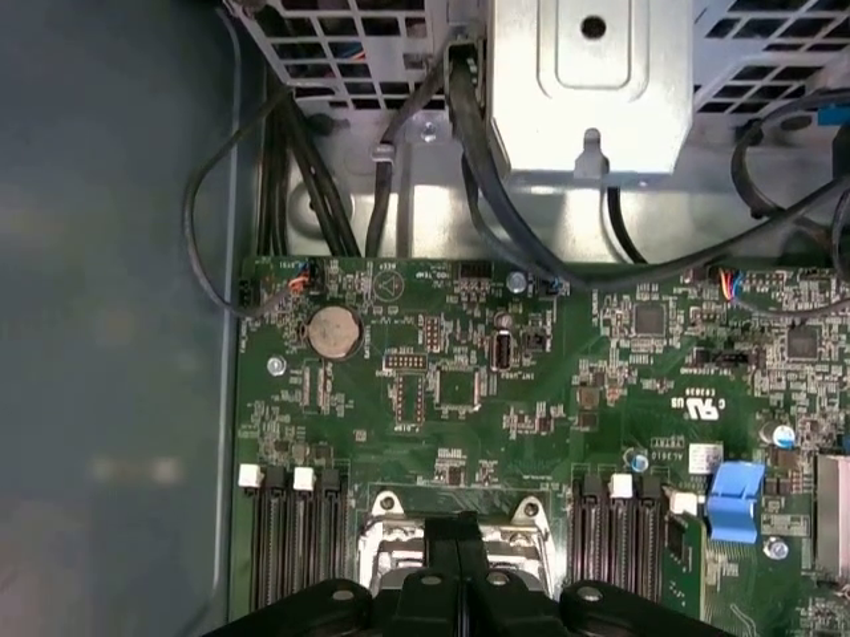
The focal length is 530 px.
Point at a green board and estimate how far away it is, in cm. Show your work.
Location: (480, 397)
Edges: (235, 433), (816, 458)
Span in pixels = sqrt((816 - 235)**2 + (458 - 433)**2) = 582 px
Real span ~ 22.6 cm
Depth = focal length * real span / span in pixels = 530 * 22.6 / 582 = 20.6 cm
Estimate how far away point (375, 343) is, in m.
0.209
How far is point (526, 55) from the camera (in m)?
0.128
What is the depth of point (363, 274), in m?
0.211
